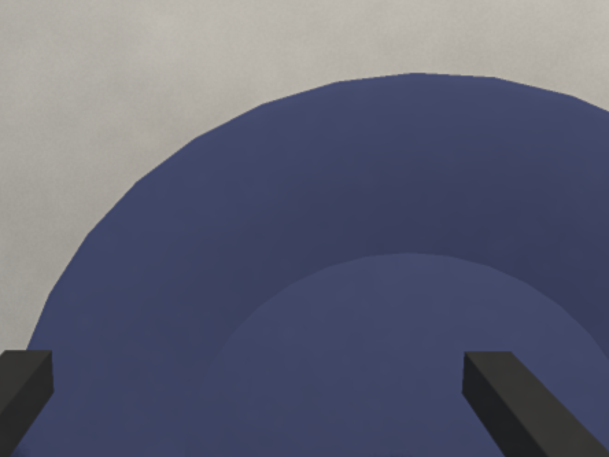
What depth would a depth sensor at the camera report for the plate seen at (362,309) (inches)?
Close to 8 inches.
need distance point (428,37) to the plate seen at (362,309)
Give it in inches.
Around 3 inches.
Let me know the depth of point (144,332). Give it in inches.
Approximately 8 inches.
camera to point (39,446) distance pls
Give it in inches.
8 inches or so.
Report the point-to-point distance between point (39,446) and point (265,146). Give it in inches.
About 4 inches, straight-line.
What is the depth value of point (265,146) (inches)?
That's 7 inches.
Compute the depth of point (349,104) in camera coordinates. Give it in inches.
It's about 7 inches away.
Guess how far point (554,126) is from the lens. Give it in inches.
Around 7 inches.
